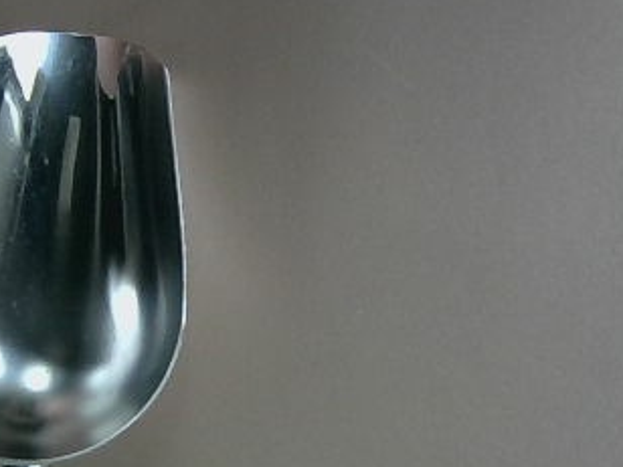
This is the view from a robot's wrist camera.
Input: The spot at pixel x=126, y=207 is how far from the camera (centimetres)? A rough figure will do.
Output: 32
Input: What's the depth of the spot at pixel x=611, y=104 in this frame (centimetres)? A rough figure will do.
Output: 34
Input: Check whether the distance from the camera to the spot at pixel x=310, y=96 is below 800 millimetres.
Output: Yes.
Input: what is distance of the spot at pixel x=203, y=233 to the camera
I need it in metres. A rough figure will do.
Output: 0.34
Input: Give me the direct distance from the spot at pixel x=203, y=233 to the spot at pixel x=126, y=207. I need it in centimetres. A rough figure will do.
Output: 3
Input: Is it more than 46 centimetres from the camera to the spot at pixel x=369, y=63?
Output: No.
